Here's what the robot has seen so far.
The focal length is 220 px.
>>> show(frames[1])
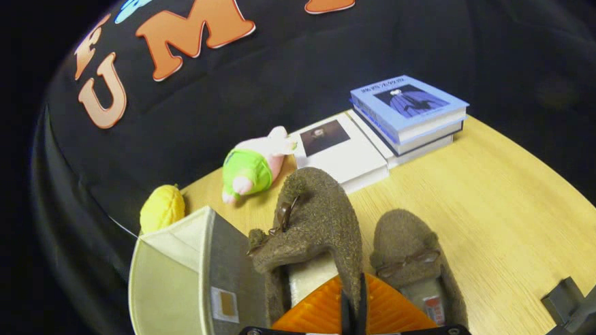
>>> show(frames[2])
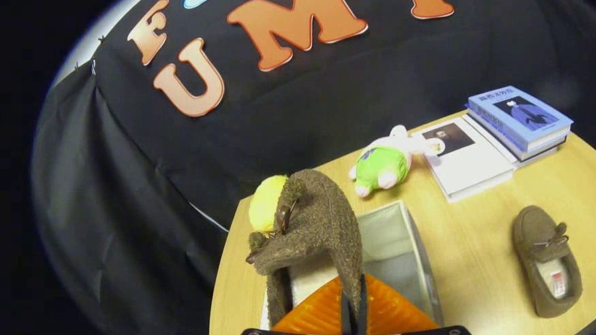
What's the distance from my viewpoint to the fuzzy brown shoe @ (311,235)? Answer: 13.4 centimeters
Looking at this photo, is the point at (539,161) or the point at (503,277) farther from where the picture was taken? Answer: The point at (539,161)
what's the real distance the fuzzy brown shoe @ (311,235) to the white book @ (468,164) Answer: 41.4 centimeters
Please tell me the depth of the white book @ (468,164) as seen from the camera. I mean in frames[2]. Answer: 36.3 centimeters
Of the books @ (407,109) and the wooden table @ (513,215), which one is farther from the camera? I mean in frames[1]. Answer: The books
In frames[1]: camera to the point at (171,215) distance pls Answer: 50.4 centimeters
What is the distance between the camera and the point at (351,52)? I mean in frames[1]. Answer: 61.8 centimeters
